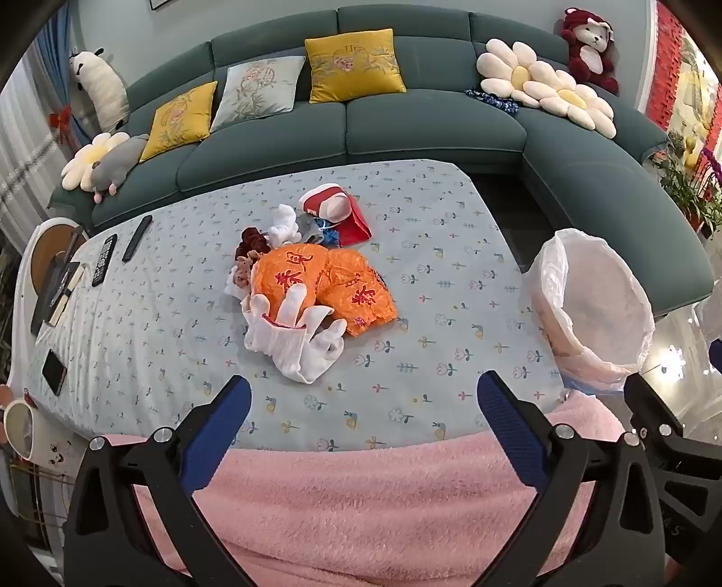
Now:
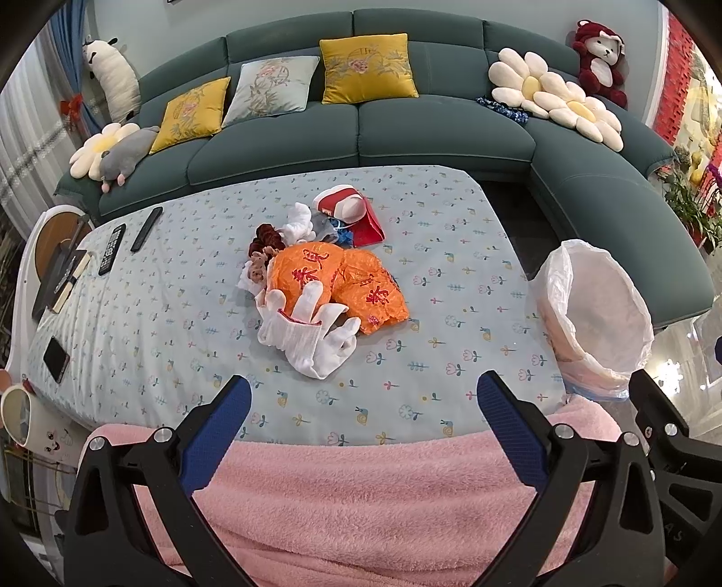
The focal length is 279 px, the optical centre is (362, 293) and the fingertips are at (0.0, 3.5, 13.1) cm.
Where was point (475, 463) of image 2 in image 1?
[466, 468]
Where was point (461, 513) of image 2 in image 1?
[452, 521]
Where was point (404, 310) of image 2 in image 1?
[392, 310]
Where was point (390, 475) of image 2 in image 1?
[378, 482]
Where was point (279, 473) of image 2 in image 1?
[267, 481]
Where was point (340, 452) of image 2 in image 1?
[329, 458]
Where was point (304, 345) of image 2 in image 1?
[290, 350]
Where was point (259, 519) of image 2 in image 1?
[248, 528]
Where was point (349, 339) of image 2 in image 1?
[336, 342]
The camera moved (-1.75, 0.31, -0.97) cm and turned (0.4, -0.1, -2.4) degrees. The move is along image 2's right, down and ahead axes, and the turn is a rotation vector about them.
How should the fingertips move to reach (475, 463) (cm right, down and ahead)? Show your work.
In image 1: (466, 468)
Lens distortion: too large to triangulate
Depth ≈ 20.4 cm
Right of the camera ≈ 10.3 cm
Down from the camera ≈ 15.5 cm
Offset = (right, down, depth) - fingertips = (10.3, 15.5, 20.4) - (0.0, 3.5, 13.1) = (10.3, 12.0, 7.3) cm
Is that point where the fingertips would close? no
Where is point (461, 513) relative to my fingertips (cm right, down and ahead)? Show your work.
In image 1: (452, 521)
Lens distortion: too large to triangulate
Depth ≈ 16.7 cm
Right of the camera ≈ 8.3 cm
Down from the camera ≈ 18.4 cm
Offset = (right, down, depth) - fingertips = (8.3, 18.4, 16.7) - (0.0, 3.5, 13.1) = (8.3, 14.9, 3.6) cm
Is that point where the fingertips would close? no
